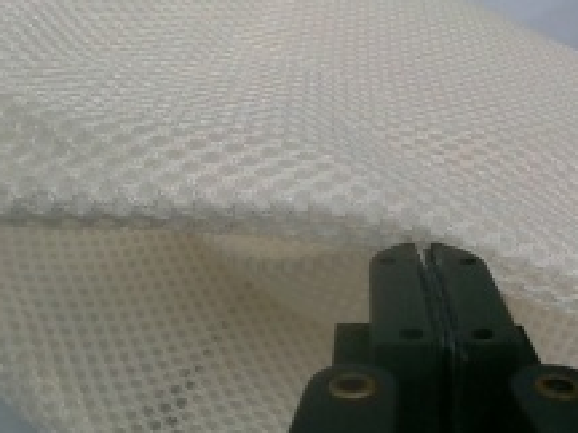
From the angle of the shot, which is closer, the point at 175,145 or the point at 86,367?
the point at 175,145

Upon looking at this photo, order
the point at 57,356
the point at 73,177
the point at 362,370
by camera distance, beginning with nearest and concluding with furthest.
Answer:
the point at 362,370 < the point at 73,177 < the point at 57,356

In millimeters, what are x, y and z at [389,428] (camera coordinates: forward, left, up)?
(60, -11, -23)

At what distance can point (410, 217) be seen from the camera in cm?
11.0

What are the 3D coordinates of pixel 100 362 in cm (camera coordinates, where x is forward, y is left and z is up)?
(16.1, 5.0, -3.9)

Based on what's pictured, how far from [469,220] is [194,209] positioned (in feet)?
0.173

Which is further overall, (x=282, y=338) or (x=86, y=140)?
(x=282, y=338)

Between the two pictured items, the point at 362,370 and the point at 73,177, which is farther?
the point at 73,177

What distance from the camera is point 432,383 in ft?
0.240

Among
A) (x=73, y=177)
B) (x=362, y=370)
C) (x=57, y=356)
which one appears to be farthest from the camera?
(x=57, y=356)

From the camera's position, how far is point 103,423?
0.151 metres

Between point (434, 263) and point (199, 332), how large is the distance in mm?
94

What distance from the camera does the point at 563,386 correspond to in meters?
0.066

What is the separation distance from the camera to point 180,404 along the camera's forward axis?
0.161m

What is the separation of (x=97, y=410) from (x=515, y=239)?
11.2 centimetres

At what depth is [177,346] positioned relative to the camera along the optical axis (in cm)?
17.0

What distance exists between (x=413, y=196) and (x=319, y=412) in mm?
59

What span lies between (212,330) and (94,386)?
1.38 inches

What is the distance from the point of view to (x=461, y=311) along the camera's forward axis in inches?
3.15

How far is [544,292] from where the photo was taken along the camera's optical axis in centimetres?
11.2

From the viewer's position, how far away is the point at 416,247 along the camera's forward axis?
10.7cm

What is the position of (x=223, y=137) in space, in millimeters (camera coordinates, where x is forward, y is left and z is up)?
(110, 11, 14)
